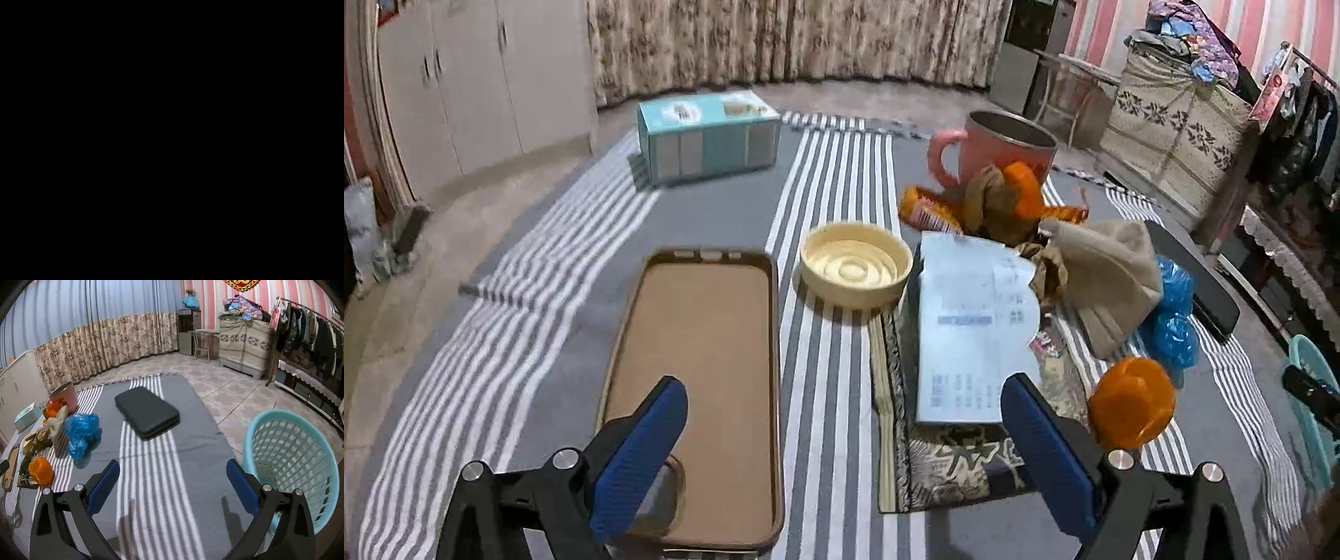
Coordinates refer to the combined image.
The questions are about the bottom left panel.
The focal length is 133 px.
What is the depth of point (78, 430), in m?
0.174
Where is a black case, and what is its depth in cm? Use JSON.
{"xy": [147, 412], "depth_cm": 23.2}
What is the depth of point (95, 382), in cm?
174.2
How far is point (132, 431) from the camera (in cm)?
22.1
